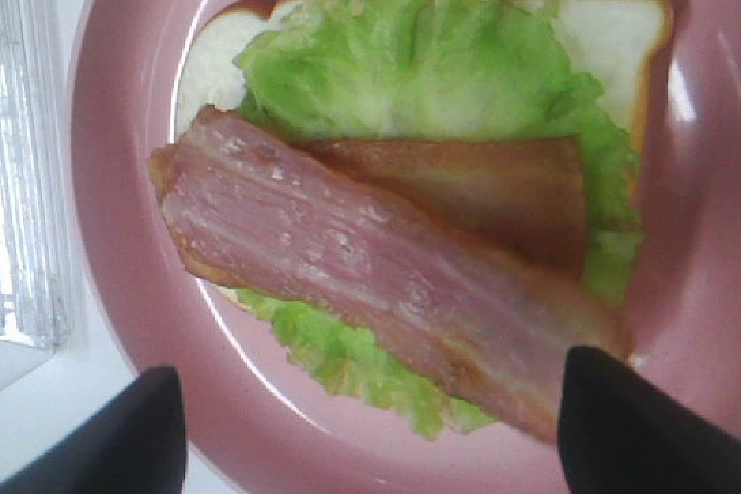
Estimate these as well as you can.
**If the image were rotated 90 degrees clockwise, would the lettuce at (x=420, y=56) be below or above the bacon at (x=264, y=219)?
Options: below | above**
below

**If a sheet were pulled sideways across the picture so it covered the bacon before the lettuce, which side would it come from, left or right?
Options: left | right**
left

